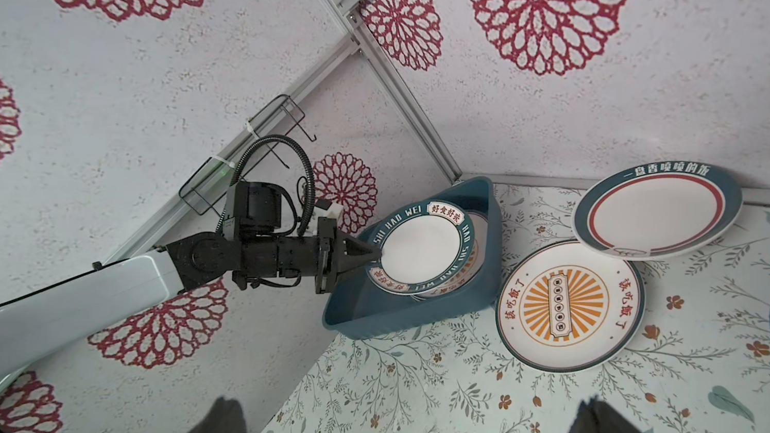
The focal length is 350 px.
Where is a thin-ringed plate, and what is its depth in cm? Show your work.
Pixel: (569, 308)
Opposite edges: (505, 284), (631, 335)
Size in the image = √((631 - 505)² + (335 - 284)²) = 136 px
True size ≈ 17.1 cm
Distance = focal length · true size / size in the image = 350 · 17.1 / 136 = 44.0 cm
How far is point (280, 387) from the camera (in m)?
0.738
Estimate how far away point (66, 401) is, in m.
0.554
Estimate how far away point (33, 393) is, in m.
0.531
